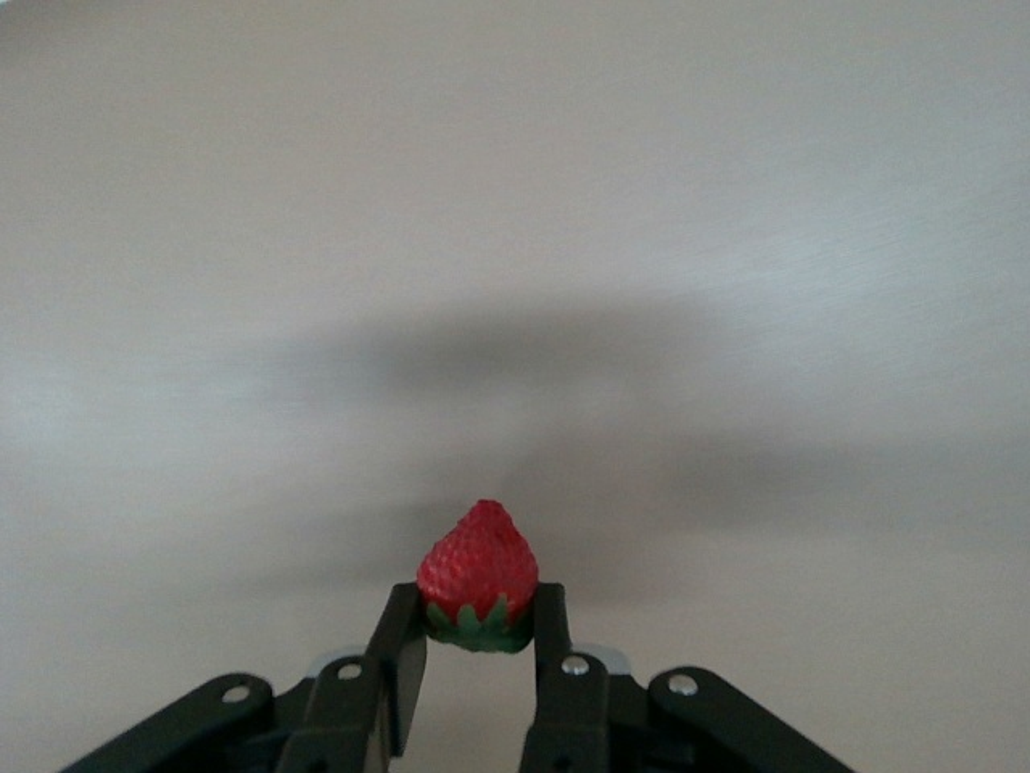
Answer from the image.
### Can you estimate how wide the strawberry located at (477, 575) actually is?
2.9 cm.

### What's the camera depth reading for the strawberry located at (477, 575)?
14.7 cm.

